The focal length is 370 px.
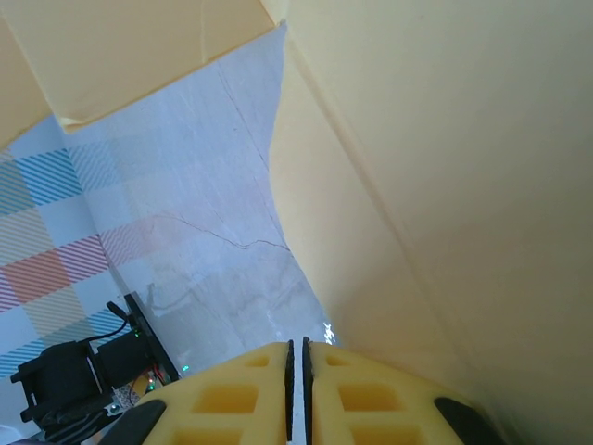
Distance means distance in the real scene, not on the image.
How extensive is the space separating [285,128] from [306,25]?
2.1 cm

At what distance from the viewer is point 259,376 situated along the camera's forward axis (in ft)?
0.231

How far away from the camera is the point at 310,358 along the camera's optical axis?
0.257 feet

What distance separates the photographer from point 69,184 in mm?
660

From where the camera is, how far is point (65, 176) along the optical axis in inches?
25.59

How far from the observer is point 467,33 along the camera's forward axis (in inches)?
1.70

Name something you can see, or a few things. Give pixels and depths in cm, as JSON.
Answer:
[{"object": "table", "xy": [241, 232], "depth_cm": 12.0}, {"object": "paper box", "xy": [445, 139], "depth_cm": 5.0}]

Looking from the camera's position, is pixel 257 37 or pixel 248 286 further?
pixel 248 286

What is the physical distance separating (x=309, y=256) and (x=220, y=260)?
7.0 cm

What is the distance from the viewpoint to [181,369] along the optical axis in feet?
1.303

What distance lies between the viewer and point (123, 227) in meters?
0.360

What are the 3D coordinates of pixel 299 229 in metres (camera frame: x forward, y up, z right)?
(0.089, -0.001, 0.002)

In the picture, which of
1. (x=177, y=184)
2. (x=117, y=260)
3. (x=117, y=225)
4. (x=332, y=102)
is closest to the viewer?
(x=332, y=102)

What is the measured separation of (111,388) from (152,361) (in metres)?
0.056

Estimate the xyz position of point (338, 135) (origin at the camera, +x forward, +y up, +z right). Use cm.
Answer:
(6.6, 1.6, 0.8)

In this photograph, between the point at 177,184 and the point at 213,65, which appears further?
the point at 177,184

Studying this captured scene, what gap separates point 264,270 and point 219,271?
0.047 m

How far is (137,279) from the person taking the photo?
1.392ft
